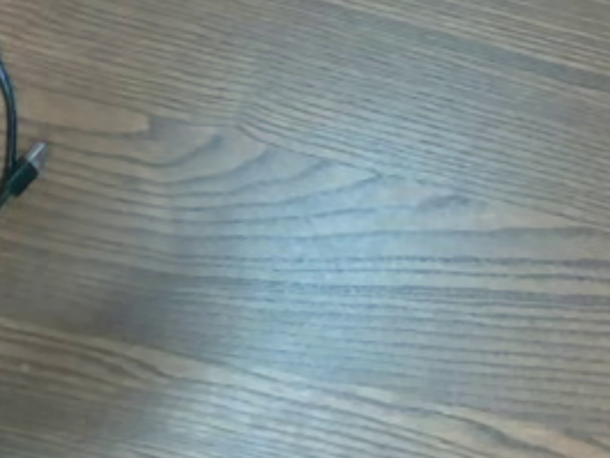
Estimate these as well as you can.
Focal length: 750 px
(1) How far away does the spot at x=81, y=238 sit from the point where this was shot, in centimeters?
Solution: 39.6
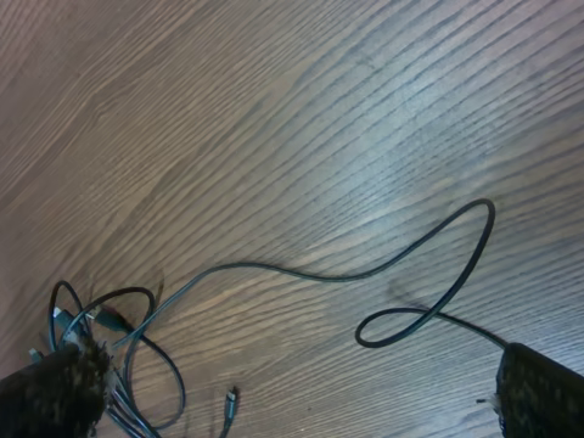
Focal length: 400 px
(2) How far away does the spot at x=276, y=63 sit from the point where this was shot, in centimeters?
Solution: 29.9
